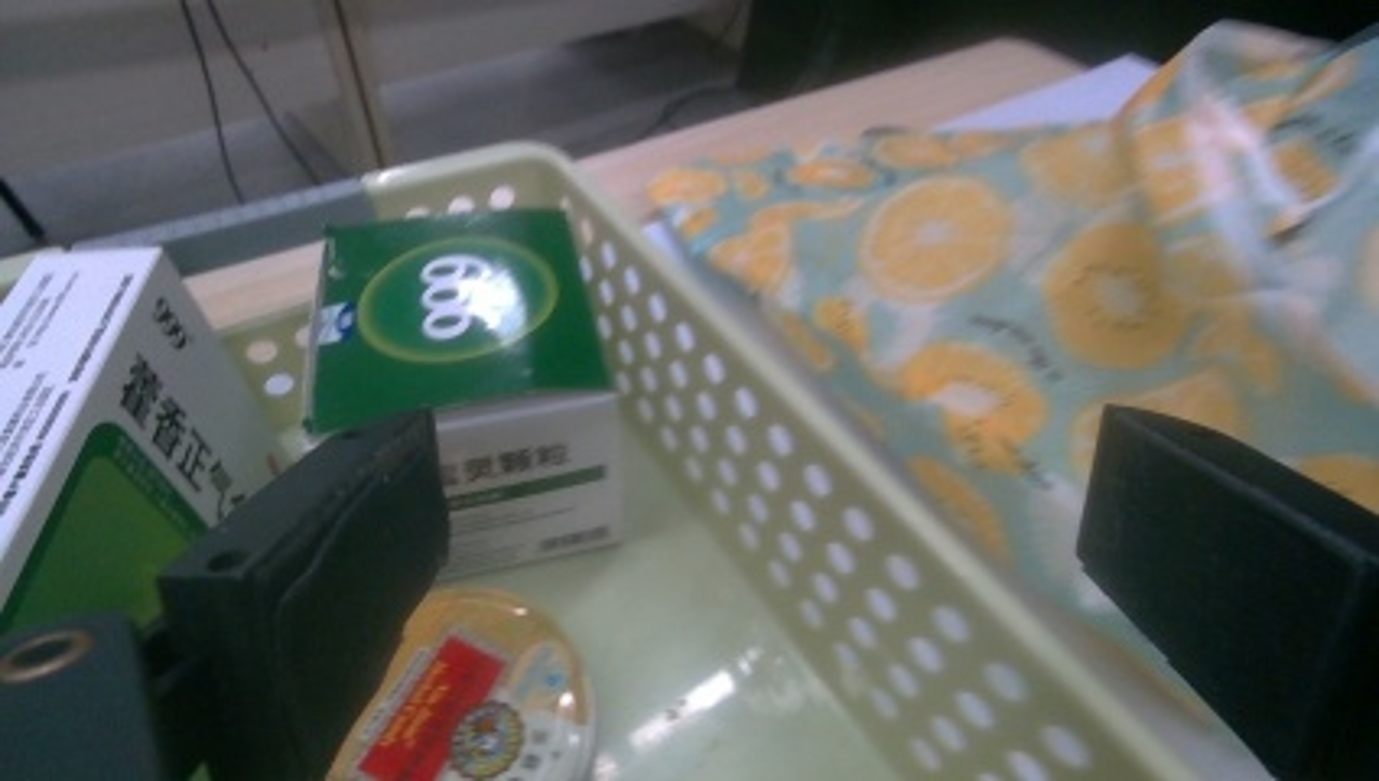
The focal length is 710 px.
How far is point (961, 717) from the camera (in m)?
0.163
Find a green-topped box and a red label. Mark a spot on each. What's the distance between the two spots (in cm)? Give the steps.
Green-topped box: at (453, 330), depth ≈ 18.6 cm
Red label: at (453, 688), depth ≈ 17.8 cm
Difference in the image plane ≈ 9.1 cm
Depth difference = 18.6 - 17.8 = 0.8 cm
Total distance = sqrt(difference in the image plane^2 + depth difference^2) = sqrt(9.1^2 + 0.8^2) = 9.1 cm
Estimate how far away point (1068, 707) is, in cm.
13.5
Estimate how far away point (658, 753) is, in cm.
19.4
